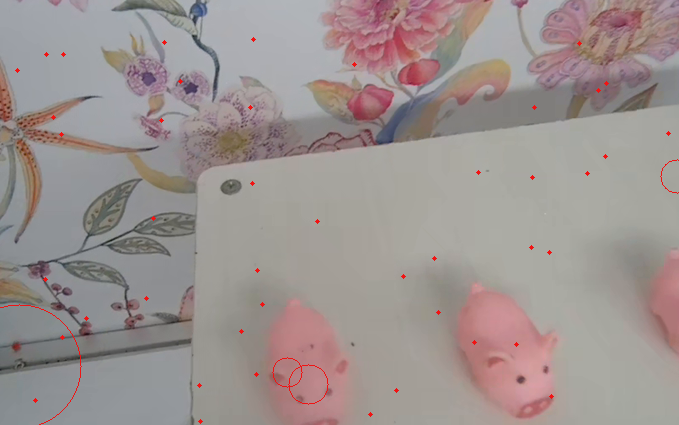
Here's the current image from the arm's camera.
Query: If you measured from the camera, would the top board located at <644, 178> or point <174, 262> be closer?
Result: the top board located at <644, 178>
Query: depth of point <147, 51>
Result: 459mm
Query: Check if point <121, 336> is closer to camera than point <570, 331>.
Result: no
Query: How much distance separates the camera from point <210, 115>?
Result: 515mm
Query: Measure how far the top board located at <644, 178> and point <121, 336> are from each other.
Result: 588mm
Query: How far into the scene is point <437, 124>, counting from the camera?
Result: 572mm
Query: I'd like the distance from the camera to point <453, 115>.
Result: 568mm
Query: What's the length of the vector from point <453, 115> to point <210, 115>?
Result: 239mm
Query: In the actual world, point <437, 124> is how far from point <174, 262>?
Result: 322mm
